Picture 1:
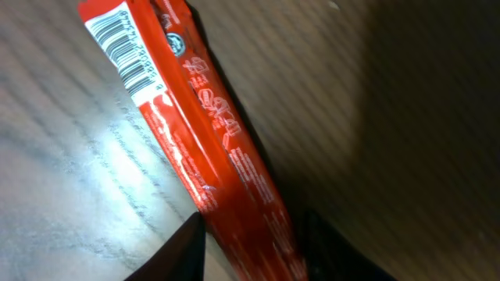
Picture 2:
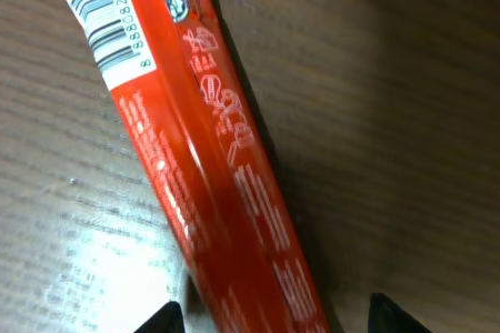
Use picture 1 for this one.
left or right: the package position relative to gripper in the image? Left.
